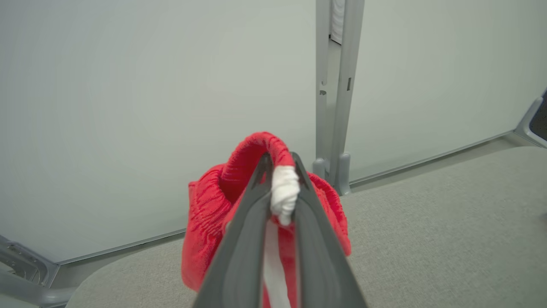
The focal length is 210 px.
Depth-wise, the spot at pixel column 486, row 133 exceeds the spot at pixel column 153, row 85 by 35.3 centimeters.
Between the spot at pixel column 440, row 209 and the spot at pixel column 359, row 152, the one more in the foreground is the spot at pixel column 440, row 209.
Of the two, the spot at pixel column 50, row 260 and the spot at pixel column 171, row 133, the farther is the spot at pixel column 50, row 260.
